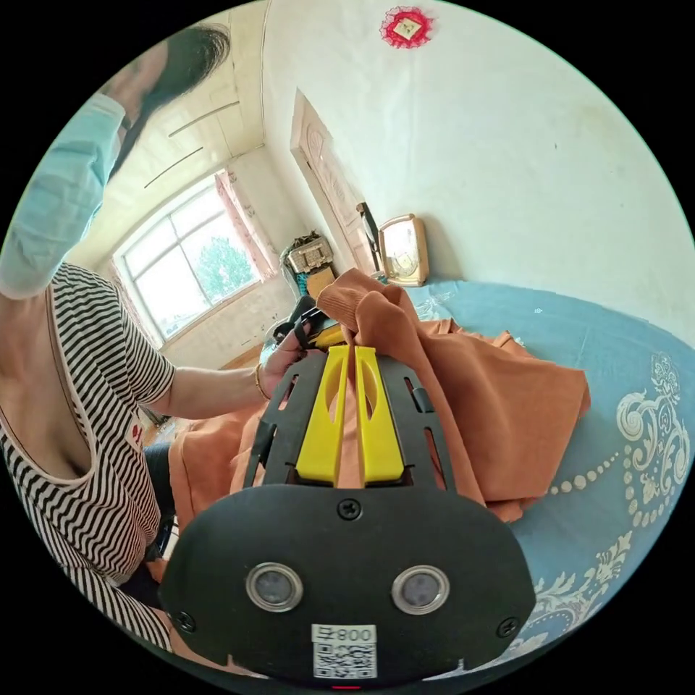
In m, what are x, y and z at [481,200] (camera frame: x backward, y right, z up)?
(-0.569, 0.517, 0.617)

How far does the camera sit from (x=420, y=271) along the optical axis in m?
1.046

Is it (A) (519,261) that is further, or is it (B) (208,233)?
(B) (208,233)

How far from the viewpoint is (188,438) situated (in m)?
0.494

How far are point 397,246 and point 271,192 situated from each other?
324.4cm

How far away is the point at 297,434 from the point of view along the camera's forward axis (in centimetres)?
7.0

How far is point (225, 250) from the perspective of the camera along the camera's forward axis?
3.104 metres

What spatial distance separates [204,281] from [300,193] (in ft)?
7.996

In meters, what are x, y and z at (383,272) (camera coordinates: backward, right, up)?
(-1.409, 0.231, 0.604)

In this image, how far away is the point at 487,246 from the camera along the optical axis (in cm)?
67.5

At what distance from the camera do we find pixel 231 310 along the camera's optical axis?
11.130 ft

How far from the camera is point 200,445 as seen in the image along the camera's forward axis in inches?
19.15

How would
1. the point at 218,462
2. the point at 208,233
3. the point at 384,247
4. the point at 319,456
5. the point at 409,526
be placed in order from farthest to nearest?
1. the point at 208,233
2. the point at 384,247
3. the point at 218,462
4. the point at 319,456
5. the point at 409,526

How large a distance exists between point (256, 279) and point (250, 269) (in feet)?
0.751

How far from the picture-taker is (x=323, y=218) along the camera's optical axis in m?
2.277

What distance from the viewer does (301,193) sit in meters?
2.447

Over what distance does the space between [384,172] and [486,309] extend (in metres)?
1.032

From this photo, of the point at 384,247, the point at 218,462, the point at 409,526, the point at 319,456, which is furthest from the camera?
the point at 384,247

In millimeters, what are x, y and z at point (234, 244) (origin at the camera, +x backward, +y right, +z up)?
(-3102, -2178, 2059)

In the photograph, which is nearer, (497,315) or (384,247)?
(497,315)

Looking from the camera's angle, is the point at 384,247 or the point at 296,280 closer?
the point at 384,247

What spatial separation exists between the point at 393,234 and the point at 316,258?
1780 mm

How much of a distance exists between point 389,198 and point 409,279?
0.553 m
